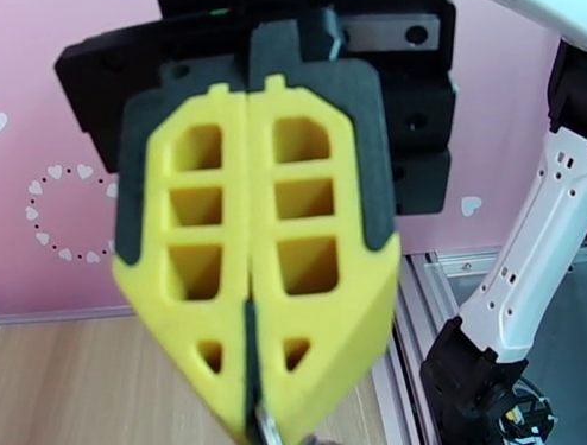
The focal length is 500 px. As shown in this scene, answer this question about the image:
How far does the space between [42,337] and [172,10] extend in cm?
66.7

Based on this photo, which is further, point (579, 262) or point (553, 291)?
point (579, 262)

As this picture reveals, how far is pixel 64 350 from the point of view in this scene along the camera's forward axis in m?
0.628

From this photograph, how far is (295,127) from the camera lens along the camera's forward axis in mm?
100

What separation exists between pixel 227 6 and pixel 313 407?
0.100 metres

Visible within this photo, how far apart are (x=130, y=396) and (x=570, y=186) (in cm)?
52.5

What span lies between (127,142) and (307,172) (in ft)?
0.131

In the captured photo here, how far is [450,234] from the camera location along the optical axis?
2.419 feet

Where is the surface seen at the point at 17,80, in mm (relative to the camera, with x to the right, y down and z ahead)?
(-365, -198, 565)

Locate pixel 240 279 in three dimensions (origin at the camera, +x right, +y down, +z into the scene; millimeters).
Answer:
(-9, 10, 87)

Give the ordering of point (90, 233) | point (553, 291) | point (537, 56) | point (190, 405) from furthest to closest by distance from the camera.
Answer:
point (90, 233) → point (537, 56) → point (190, 405) → point (553, 291)

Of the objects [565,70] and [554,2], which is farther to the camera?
[565,70]

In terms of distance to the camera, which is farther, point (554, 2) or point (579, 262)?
point (579, 262)

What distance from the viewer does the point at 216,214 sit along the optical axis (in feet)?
0.319

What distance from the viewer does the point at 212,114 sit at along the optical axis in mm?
101

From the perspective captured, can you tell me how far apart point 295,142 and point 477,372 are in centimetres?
36.5

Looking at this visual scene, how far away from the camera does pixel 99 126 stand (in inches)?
5.04

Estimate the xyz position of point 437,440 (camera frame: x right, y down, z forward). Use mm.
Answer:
(154, 227, 473)

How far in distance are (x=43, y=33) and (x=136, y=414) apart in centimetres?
48.8

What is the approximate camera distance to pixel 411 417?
20.02 inches

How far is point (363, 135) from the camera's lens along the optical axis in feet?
0.313

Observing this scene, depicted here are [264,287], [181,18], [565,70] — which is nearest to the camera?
[264,287]

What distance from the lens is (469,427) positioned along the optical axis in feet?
1.458
